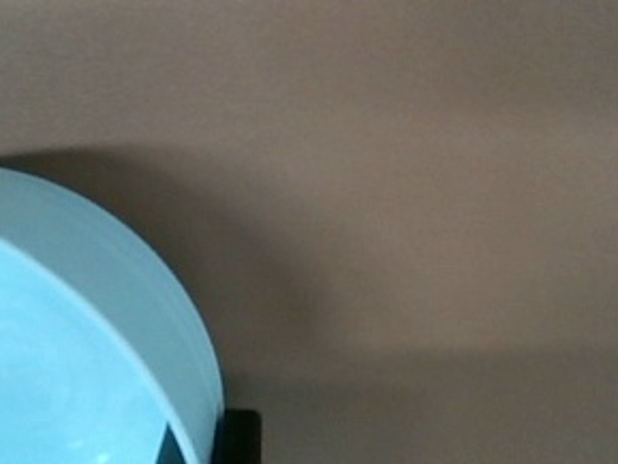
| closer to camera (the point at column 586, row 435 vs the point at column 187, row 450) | The point at column 187, row 450 |
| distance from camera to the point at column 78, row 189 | 167 mm |
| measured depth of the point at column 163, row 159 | 162 mm |
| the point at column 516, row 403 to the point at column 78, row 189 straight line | 100 mm |
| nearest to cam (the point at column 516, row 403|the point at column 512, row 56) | The point at column 512, row 56 |
